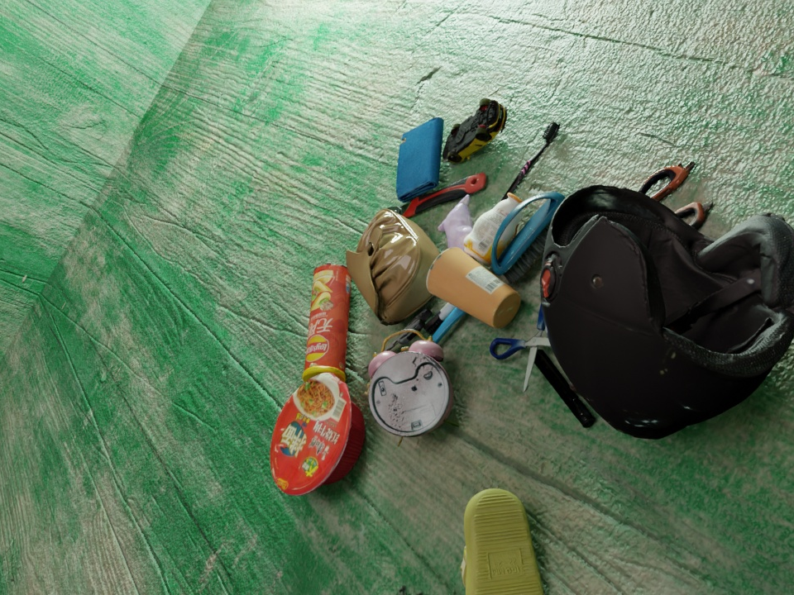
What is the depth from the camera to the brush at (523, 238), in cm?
105.6
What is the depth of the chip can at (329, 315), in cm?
130.1
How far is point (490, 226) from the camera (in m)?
1.081
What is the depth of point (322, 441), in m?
1.159
